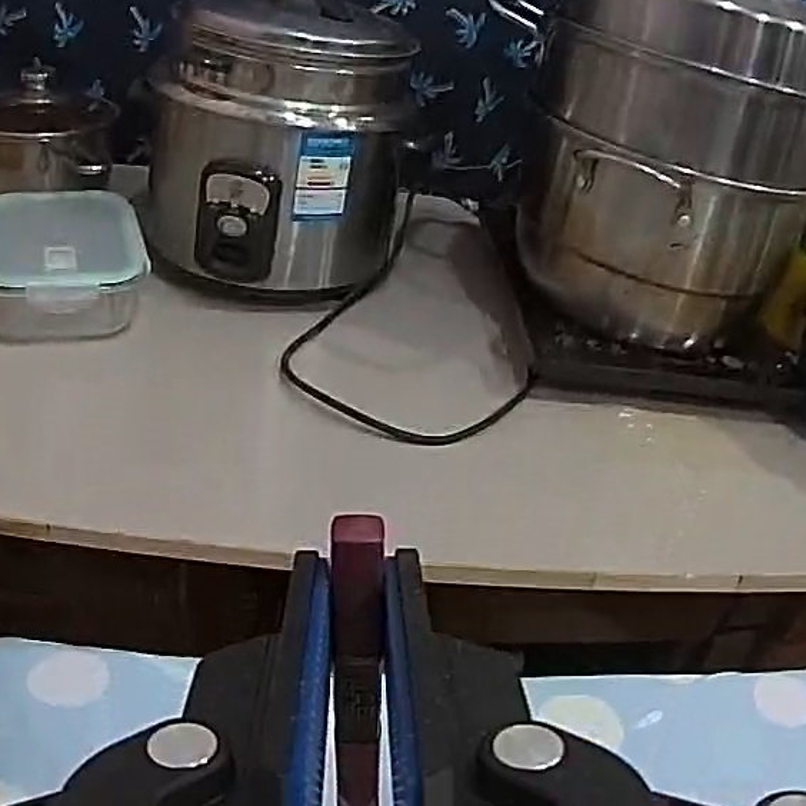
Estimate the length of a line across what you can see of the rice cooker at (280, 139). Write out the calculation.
Physical size ≈ 23.1 cm
Edges: (154, 133), (408, 147)
Size in pixels = √((408 − 154)² + (147 − 133)²) = 254 px
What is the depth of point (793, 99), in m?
0.624
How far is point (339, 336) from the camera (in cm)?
79.1
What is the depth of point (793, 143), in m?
0.650
